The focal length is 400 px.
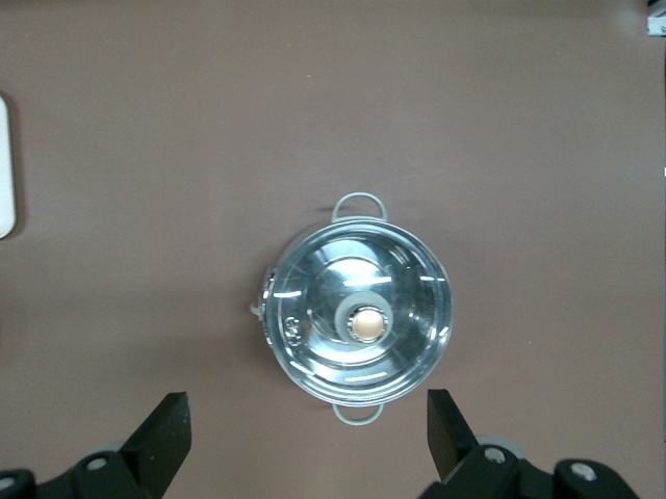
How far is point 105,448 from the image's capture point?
0.620m

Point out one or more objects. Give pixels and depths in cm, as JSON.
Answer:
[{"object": "lidded pot", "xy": [357, 319], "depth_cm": 47.2}]

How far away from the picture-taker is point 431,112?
642 millimetres

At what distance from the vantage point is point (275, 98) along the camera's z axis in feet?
2.029

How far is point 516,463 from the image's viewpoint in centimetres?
10.1

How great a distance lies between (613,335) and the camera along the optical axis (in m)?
0.692

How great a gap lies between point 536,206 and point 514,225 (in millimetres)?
49

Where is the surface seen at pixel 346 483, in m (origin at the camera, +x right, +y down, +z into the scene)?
(0.017, 0.386, 0.662)

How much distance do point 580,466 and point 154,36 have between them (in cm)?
70.7

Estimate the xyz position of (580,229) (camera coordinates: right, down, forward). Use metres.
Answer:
(0.413, -0.037, 0.675)

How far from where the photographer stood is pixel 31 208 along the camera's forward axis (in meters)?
0.594

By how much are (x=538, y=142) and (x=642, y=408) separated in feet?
1.649

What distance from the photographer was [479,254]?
662mm

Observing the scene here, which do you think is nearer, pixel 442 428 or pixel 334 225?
pixel 442 428

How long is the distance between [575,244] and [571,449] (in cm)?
35.9

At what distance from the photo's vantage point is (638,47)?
667mm

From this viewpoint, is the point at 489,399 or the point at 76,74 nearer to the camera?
the point at 76,74
